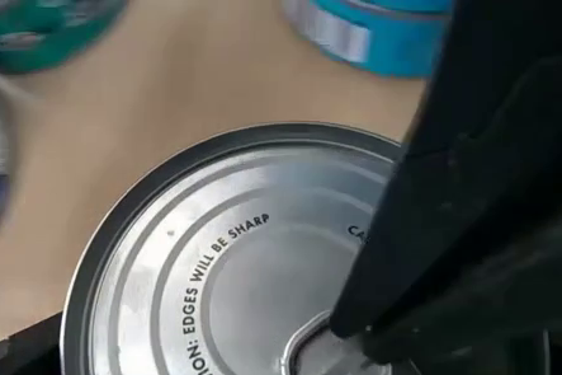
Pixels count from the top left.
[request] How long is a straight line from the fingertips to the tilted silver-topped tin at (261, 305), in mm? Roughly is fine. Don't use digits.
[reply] Thirty-one millimetres.
